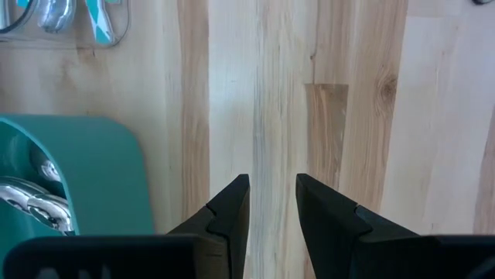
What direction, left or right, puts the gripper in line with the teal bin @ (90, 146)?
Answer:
I'm going with left.
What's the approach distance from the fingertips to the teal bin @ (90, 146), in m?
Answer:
Looks like 0.064 m.
